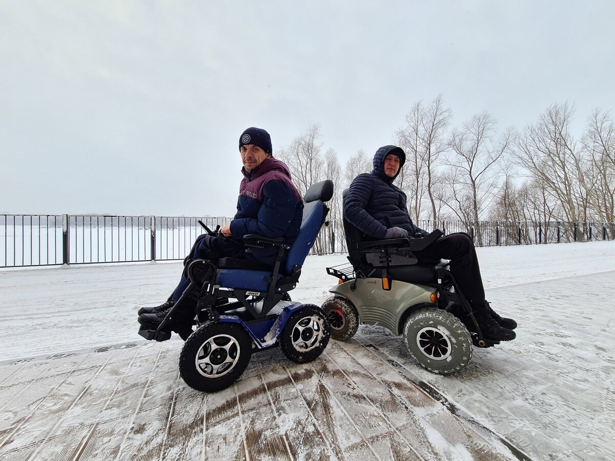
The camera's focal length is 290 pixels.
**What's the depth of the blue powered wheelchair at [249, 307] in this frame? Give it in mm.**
About 1461 mm.

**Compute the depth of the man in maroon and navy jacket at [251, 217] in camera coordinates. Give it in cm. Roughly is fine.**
About 155 cm.

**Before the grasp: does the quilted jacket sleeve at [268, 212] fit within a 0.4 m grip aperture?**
Yes.

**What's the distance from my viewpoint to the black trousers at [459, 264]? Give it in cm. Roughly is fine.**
About 153 cm.

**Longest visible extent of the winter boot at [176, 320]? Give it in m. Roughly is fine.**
About 0.28 m.

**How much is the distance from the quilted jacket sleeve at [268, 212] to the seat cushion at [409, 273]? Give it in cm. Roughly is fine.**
About 87 cm.

